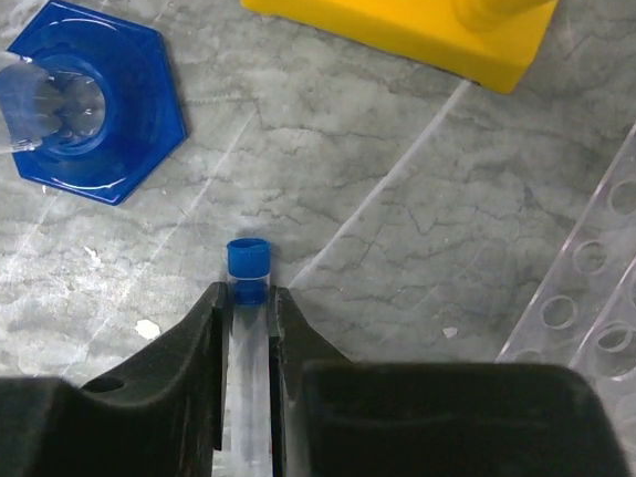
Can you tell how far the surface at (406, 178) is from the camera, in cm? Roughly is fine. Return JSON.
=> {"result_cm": 15}
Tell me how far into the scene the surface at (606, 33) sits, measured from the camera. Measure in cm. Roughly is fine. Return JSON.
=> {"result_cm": 14}
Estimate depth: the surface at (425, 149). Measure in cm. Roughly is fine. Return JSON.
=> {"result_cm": 14}
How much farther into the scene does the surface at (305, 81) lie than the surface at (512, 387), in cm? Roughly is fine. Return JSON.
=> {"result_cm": 10}
